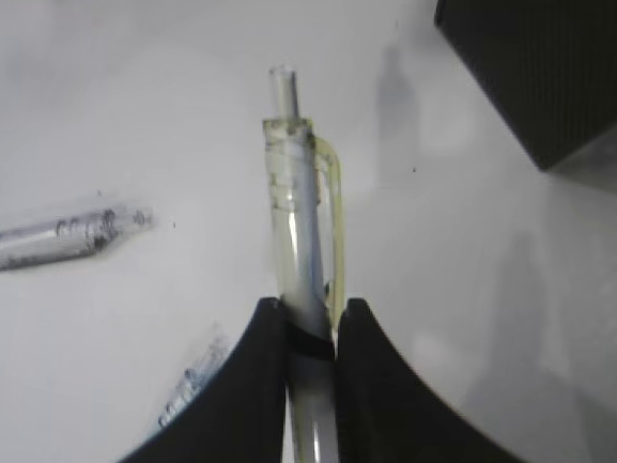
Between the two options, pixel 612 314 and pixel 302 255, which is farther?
pixel 612 314

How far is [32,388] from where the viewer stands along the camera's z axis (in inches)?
8.14

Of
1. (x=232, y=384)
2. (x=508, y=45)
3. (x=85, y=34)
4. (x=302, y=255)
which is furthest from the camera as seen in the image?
(x=85, y=34)

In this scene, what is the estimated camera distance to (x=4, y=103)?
8.73 inches

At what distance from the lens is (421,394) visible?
80 mm

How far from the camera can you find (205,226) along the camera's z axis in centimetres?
20.5

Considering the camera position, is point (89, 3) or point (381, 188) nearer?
point (381, 188)

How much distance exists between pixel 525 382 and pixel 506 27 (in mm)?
119

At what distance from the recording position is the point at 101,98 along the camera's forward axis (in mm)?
216

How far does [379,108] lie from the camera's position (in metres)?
0.202

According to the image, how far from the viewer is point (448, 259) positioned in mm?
194

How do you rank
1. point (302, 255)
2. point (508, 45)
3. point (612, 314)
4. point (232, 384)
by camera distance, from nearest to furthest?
1. point (232, 384)
2. point (302, 255)
3. point (508, 45)
4. point (612, 314)

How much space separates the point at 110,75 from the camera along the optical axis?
21.7 cm

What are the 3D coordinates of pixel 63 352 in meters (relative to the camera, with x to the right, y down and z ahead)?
(-0.094, 0.046, 0.207)

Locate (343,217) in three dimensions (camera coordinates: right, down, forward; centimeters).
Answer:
(1.3, -0.5, 20.0)

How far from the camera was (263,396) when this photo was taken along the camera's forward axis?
8.0cm

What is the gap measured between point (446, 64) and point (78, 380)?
0.185 metres

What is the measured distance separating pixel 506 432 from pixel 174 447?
0.496 feet

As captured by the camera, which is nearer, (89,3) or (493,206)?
(493,206)

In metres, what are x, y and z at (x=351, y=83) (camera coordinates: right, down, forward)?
(0.017, -0.058, 0.204)

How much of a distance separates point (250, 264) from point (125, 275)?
0.050 metres

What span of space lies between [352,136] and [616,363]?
12.2 cm

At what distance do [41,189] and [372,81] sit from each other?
0.461 ft
